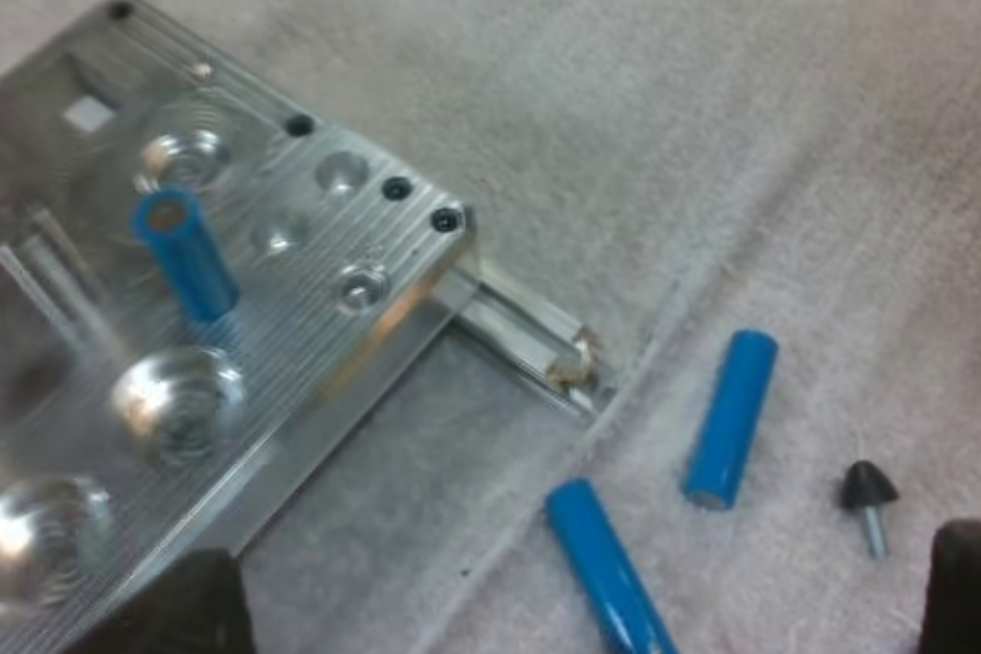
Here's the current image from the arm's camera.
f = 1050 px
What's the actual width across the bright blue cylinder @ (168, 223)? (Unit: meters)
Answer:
approximately 0.016 meters
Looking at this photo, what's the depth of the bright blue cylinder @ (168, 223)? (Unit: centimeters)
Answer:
approximately 30.2 centimeters
